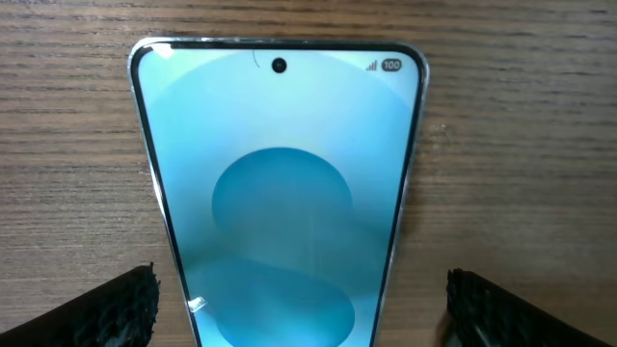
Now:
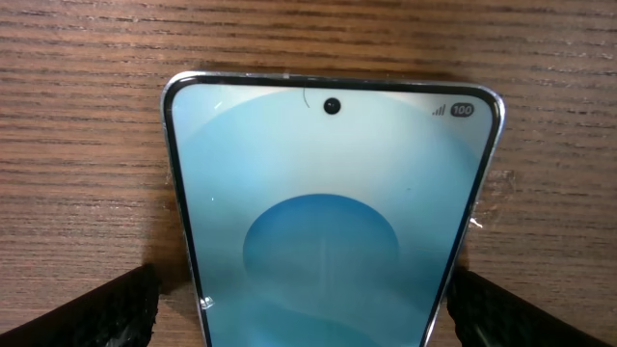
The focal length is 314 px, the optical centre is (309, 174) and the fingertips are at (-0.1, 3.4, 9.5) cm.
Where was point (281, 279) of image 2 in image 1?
[248, 230]
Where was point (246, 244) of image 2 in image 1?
[214, 199]
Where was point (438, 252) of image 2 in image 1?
[388, 199]
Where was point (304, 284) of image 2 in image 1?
[270, 234]
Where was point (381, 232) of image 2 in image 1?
[333, 181]
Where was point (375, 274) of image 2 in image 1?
[334, 222]
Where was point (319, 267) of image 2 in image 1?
[282, 216]
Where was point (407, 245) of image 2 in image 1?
[357, 192]
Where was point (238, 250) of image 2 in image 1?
[208, 205]
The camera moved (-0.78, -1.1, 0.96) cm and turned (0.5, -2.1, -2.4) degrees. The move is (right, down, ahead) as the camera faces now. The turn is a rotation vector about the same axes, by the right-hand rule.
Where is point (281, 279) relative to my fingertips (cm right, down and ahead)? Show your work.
Match in image 1: (248, 230)
Lens distortion: small
Without the rotation = (248, 230) rotated by (-0.5, 2.1, 2.4) degrees = (257, 230)
Parallax in y = 230 − 279 = -49 px
Pixels from centre = 230 − 174 = 56 px
Depth = (focal length × move down − pixels from centre × move ahead) / parallax = (314 × (-1.1) − 56 × 0.96) / (-49) = (-345.4 − 53.76) / (-49) = -399.16 / (-49) = 8.1 cm
Right of the camera = (x − centre x) × depth / focal length = (281 − 309) × 8.1 / 314 = -0.7 cm
Down from the camera = (y − centre y) × depth / focal length = (279 − 174) × 8.1 / 314 = 2.7 cm
Offset = (right, down, depth) − fingertips = (-0.7, 2.7, 8.1) − (-0.1, 3.4, 9.5) = (-0.6, -0.7, -1.4) cm
Would closing now pinch that exact spot? maybe
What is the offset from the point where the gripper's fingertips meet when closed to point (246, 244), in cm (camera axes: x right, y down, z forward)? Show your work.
Match in image 1: (214, 199)
Lens distortion: small
Without the rotation = (214, 199) rotated by (-0.5, 2.1, 2.4) degrees = (225, 198)
Parallax in y = 198 − 244 = -46 px
Pixels from centre = 198 − 174 = 24 px
Depth = (focal length × move down − pixels from centre × move ahead) / parallax = (314 × (-1.1) − 24 × 0.96) / (-46) = (-345.4 − 23.04) / (-46) = -368.44 / (-46) = 8.0 cm
Right of the camera = (x − centre x) × depth / focal length = (246 − 309) × 8.0 / 314 = -1.6 cm
Down from the camera = (y − centre y) × depth / focal length = (244 − 174) × 8.0 / 314 = 1.8 cm
Offset = (right, down, depth) − fingertips = (-1.6, 1.8, 8.0) − (-0.1, 3.4, 9.5) = (-1.5, -1.6, -1.5) cm
Would closing now pinch that exact spot? no
